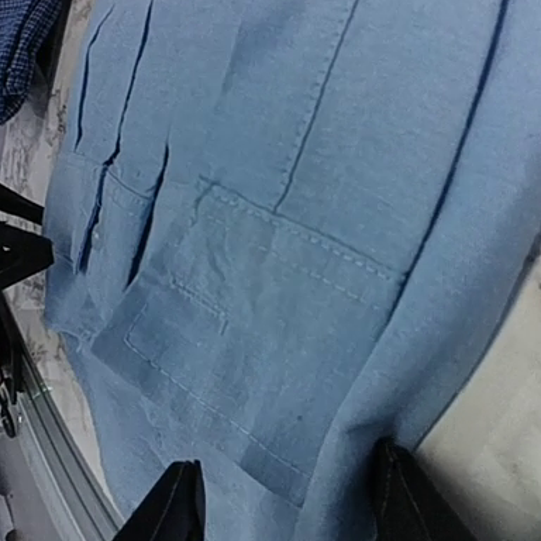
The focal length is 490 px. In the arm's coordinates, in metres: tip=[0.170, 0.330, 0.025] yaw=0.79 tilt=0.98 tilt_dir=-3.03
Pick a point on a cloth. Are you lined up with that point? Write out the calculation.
Cloth: at (328, 99)
Where the gripper would land if lowered vertically: (292, 482)
Offset right in the image ≈ 0.007 m
Offset up in the image ≈ 0.081 m
Image right, in the arm's axes = (cos(yaw), sin(yaw)) = (cos(0.79), sin(0.79)) = (0.704, 0.710)
Image up, in the arm's axes = (-sin(yaw), cos(yaw)) = (-0.710, 0.704)
Move = offset right × image right + offset up × image up = 0.007 × (0.704, 0.710) + 0.081 × (-0.710, 0.704) = (-0.053, 0.062) m
Goal = tip + move = (0.170, 0.330) + (-0.053, 0.062) = (0.117, 0.392) m
Length of the move = √((-0.053)² + 0.062²) = 0.082 m
Lined up (within 0.02 m)? 0.082 ≥ 0.02, so no
